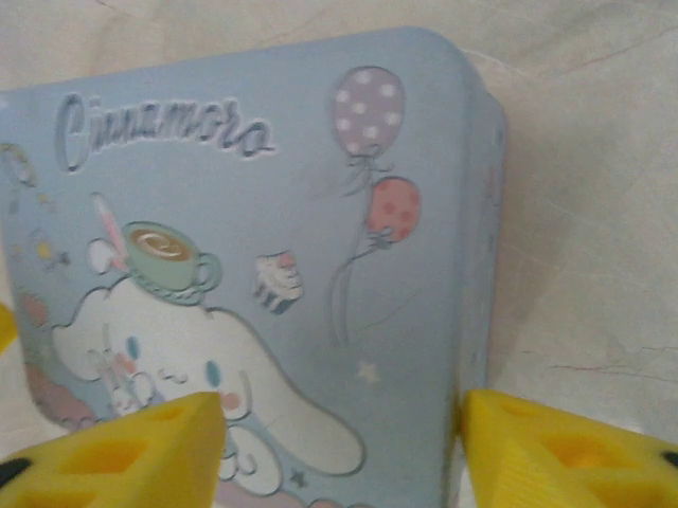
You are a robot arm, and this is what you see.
[request] 20 cm: is the spot at pixel <379, 358> farther than that from the camera?
[reply] No.
[request] Depth of the spot at pixel <123, 453> from the viewer in cm?
[reply] 7.3 cm.
[request] What's farther from the viewpoint: the spot at pixel <658, 175> or the spot at pixel <432, 252>?
[reply] The spot at pixel <658, 175>.
[request] Does the spot at pixel <249, 71> or the spot at pixel <552, 194> sit farther from the camera?
[reply] The spot at pixel <552, 194>.
[request] Is the spot at pixel <125, 411> in excess of 7 cm from the lens?
[reply] Yes.
[request] How far off is the spot at pixel <123, 453> from the spot at pixel <125, 411> in cm?
[reply] 7.5 cm.
